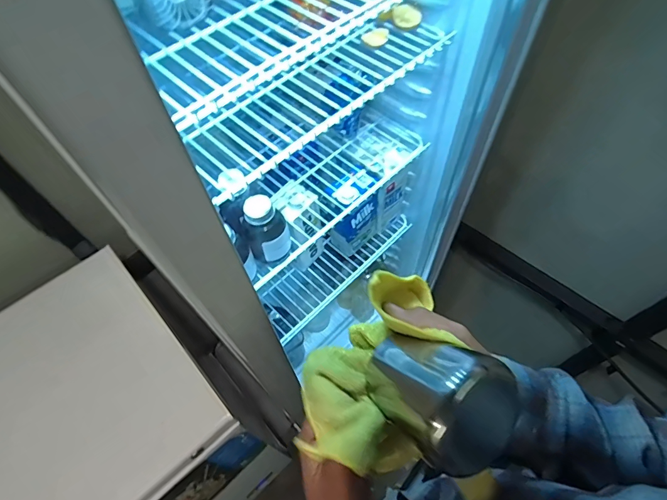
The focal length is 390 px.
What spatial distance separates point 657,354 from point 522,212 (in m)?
0.41

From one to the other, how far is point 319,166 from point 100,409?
2.677 feet

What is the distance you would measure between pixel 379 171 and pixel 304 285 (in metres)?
0.31

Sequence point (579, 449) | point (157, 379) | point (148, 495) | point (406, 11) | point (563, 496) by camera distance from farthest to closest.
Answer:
point (157, 379), point (148, 495), point (406, 11), point (579, 449), point (563, 496)

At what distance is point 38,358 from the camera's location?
93.7 centimetres

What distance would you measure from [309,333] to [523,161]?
806 mm

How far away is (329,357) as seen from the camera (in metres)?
0.31

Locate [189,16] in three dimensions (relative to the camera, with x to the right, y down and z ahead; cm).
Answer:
(-14.9, -24.1, 40.3)

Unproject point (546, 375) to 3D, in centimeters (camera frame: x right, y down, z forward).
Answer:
(19.3, 11.4, 35.5)

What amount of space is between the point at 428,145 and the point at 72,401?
3.249 ft

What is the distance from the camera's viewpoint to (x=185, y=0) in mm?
393

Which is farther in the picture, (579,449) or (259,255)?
(259,255)

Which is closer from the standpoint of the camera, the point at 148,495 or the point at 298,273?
the point at 148,495

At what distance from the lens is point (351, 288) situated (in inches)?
45.38

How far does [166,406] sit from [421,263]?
0.77 m

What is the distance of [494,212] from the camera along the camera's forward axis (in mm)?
919

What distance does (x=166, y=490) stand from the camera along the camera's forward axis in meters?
0.63

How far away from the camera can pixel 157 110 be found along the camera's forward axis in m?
0.18

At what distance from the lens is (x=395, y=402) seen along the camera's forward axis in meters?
0.28

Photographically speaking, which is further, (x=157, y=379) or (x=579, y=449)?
(x=157, y=379)

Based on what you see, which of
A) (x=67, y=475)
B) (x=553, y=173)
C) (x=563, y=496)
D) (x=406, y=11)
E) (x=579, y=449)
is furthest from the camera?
(x=67, y=475)

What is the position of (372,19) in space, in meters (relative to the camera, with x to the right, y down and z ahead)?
(0.057, -0.333, 0.564)

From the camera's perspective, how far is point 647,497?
0.816 feet
